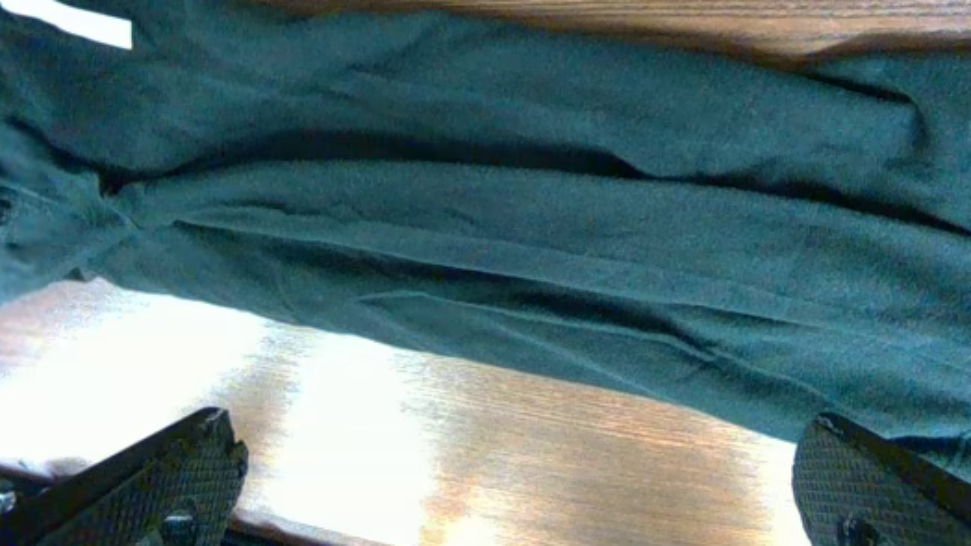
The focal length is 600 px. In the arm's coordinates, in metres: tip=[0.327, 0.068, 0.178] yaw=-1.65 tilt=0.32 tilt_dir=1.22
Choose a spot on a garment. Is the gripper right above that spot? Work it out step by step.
Garment: at (579, 224)
Spot straight below the gripper: (648, 168)
Offset right in the picture ≈ -0.028 m
Offset up in the picture ≈ -0.028 m
Picture right, in the arm's axes = (cos(yaw), sin(yaw)) = (cos(-1.65), sin(-1.65)) = (-0.079, -0.997)
Picture up, in the arm's axes = (-sin(yaw), cos(yaw)) = (0.997, -0.079)
Move = offset right × picture right + offset up × picture up = -0.028 × (-0.079, -0.997) + (-0.028) × (0.997, -0.079) = (-0.026, 0.030) m
Goal = tip + move = (0.327, 0.068) + (-0.026, 0.030) = (0.301, 0.098) m
Length of the move = √((-0.026)² + 0.030²) = 0.040 m
Lined up (within 0.02 m)? 0.040 ≥ 0.02, so no
